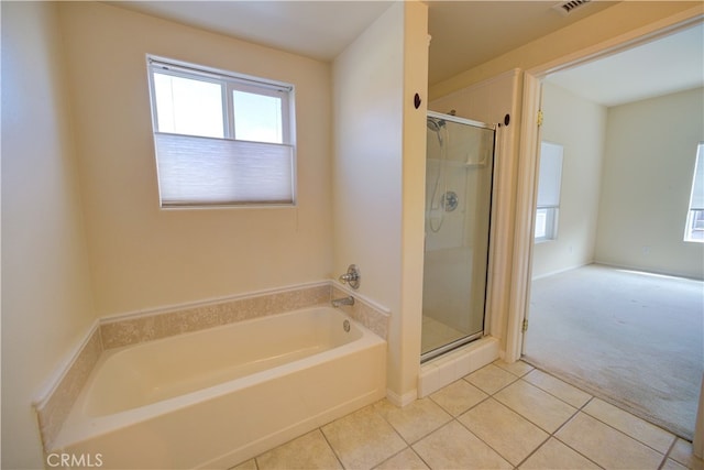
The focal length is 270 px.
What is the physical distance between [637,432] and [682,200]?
15.1 feet

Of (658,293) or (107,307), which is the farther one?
(658,293)

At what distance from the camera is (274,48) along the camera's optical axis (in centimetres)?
192

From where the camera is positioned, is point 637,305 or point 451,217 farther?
point 637,305

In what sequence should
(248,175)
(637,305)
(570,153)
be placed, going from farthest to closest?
(570,153), (637,305), (248,175)

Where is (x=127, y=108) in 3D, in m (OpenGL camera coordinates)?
(-1.32, 0.74, -1.56)

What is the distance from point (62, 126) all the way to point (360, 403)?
7.23ft

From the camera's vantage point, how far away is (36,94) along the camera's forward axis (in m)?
1.13

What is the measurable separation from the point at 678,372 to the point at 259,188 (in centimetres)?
330

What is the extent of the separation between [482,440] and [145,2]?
9.75ft

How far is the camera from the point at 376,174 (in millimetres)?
1691

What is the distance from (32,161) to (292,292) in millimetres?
1555

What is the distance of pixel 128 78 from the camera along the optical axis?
5.09 ft

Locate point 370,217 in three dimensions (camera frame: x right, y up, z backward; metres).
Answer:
(0.12, 0.12, -1.79)

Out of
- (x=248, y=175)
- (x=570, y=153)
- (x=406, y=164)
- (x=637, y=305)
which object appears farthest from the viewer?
(x=570, y=153)

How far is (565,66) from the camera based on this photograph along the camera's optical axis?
1.70 meters

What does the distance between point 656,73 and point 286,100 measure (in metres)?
4.40

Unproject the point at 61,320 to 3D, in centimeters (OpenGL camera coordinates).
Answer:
(-130, -38, -119)

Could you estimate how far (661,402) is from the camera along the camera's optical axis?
5.33 feet

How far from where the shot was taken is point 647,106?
4219 millimetres

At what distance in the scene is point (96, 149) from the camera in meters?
1.51

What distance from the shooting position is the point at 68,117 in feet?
4.62

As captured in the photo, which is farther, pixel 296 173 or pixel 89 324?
pixel 296 173
